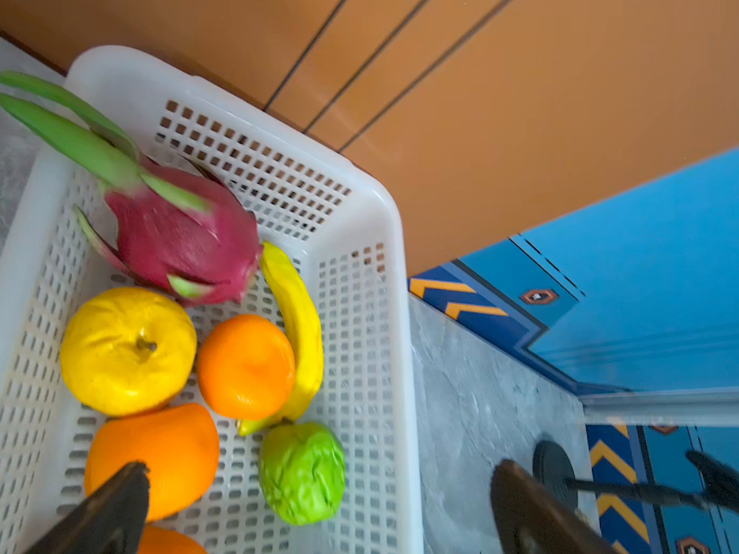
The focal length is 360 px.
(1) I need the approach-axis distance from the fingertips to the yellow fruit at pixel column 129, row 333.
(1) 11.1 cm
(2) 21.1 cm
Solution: 1
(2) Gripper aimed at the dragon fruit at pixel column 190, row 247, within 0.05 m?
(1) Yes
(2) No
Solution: 2
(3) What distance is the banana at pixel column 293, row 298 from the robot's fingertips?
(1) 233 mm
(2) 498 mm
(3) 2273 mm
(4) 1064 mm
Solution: 1
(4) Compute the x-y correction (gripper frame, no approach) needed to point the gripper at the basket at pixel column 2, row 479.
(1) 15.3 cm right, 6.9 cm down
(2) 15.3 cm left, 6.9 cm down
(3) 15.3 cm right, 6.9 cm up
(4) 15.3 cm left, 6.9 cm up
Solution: 2
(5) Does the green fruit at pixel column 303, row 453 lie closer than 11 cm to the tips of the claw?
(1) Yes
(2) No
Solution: 2
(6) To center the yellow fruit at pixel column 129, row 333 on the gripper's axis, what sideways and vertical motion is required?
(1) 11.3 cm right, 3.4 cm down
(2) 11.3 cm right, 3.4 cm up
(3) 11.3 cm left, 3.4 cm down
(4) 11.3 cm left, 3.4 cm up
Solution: 3
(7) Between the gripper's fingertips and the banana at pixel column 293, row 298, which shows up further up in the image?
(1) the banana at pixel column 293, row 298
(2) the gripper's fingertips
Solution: 1
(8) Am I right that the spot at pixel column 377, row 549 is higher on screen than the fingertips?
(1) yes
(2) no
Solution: 2
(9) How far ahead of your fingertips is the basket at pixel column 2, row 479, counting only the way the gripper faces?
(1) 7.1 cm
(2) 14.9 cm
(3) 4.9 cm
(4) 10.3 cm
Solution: 3
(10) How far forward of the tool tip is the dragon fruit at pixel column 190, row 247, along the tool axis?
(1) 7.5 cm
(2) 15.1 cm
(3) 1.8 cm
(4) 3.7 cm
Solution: 2
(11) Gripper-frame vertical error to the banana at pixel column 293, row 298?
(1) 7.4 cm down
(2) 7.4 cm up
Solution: 1
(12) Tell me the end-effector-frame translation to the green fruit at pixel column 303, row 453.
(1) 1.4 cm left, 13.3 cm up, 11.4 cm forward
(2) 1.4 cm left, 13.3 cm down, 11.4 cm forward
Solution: 2
